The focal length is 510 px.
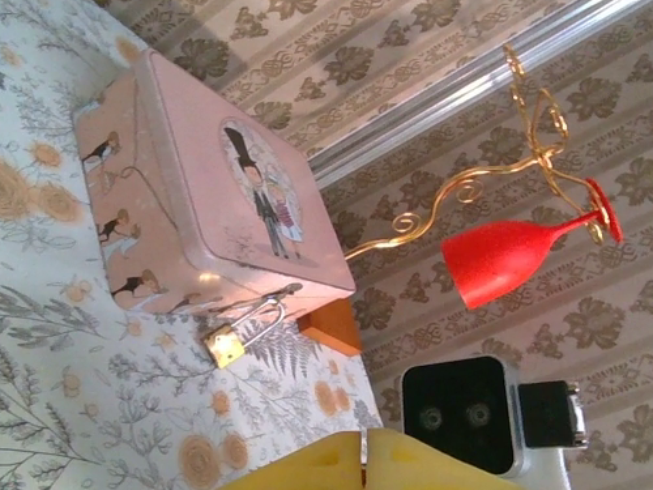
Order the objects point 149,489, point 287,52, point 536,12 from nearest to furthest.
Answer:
point 149,489 → point 287,52 → point 536,12

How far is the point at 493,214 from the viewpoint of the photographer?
713 mm

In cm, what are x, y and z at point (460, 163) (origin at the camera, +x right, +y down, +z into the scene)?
(20.1, -12.1, 76.1)

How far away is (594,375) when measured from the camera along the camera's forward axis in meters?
0.59

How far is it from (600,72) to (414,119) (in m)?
0.27

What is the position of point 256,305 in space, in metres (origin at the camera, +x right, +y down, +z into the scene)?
(-0.059, 0.052, 0.438)

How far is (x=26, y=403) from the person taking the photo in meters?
0.27

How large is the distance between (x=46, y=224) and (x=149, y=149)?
83 millimetres

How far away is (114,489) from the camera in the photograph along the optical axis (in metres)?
0.29

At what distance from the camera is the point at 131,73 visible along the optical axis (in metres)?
0.39

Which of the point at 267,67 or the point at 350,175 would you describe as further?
the point at 350,175

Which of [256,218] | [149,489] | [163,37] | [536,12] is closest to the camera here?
[149,489]

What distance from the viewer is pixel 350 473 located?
0.07m

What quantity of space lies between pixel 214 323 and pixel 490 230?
11.53 inches

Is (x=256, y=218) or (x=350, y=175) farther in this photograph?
(x=350, y=175)

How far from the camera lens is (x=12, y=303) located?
0.960ft

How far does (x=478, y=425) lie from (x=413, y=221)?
467mm

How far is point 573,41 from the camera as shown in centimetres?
72.3

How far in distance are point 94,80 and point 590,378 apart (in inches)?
24.53

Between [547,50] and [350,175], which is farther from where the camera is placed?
[350,175]

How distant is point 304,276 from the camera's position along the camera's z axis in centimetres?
43.8

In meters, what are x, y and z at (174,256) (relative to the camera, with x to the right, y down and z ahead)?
(-0.098, 0.008, 0.336)

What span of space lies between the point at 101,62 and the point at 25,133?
0.15 meters
